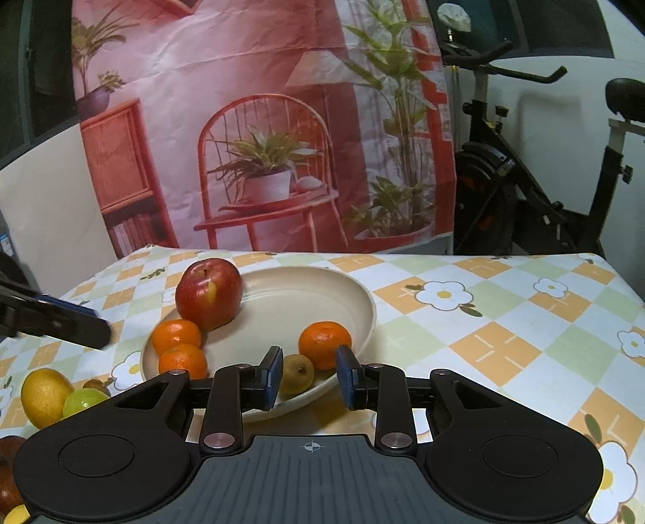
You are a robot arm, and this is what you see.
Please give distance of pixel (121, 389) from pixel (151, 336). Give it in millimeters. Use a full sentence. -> A string stretched from pixel (121, 389) to pixel (151, 336) would measure 59 mm.
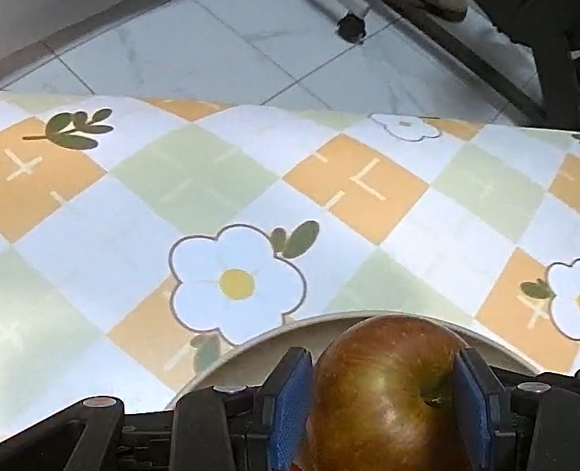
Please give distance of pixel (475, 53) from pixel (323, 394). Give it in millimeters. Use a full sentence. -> A string stretched from pixel (475, 53) to pixel (323, 394) would measure 1223 mm.
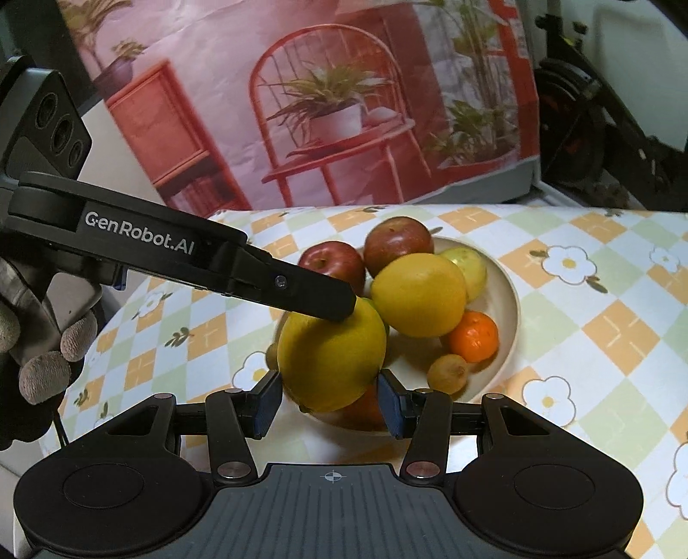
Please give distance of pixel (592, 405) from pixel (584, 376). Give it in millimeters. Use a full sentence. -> A string stretched from pixel (592, 405) to pixel (584, 376) would measure 23 mm.
